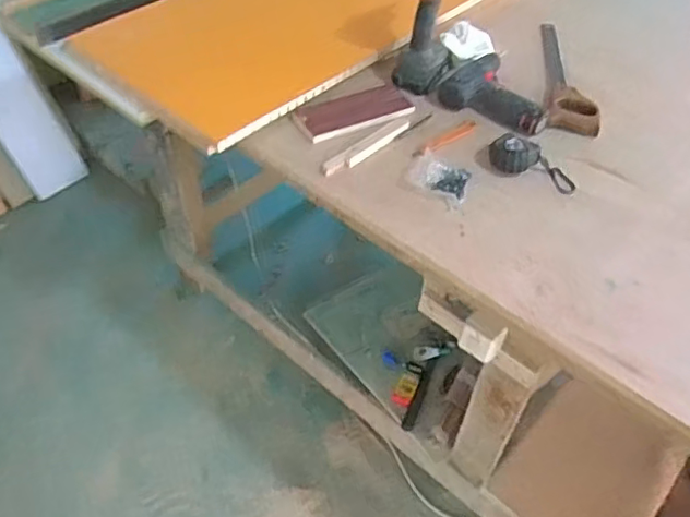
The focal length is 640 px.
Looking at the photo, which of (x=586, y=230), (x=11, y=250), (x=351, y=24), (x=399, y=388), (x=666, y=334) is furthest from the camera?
(x=11, y=250)

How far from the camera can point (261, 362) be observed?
5.609ft

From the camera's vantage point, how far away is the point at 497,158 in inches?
40.26

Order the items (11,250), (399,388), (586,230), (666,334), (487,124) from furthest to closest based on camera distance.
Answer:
(11,250), (399,388), (487,124), (586,230), (666,334)

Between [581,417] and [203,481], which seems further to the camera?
[203,481]

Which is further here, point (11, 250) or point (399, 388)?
point (11, 250)

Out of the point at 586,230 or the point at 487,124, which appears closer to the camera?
the point at 586,230

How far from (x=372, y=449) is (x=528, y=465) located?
42.3cm

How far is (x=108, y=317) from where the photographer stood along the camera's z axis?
5.881ft

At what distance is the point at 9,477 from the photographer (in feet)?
4.774

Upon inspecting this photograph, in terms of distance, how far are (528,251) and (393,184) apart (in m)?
0.229

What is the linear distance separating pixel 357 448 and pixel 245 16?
994 millimetres

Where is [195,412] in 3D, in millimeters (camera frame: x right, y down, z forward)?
(-377, 391, 1607)

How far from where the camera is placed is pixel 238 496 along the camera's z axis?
146.1cm

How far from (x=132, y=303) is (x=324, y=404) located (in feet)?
2.108

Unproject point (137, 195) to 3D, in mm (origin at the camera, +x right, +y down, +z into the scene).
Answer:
(-660, -199, 2018)

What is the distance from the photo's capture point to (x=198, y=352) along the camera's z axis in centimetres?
171.7

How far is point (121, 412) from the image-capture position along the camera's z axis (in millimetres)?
1592

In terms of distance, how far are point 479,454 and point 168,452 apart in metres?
0.746

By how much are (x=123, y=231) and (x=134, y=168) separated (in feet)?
0.706

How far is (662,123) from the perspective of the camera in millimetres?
1151

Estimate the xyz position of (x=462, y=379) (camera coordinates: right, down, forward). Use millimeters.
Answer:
(266, 274, 1441)

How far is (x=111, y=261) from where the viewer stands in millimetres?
1927
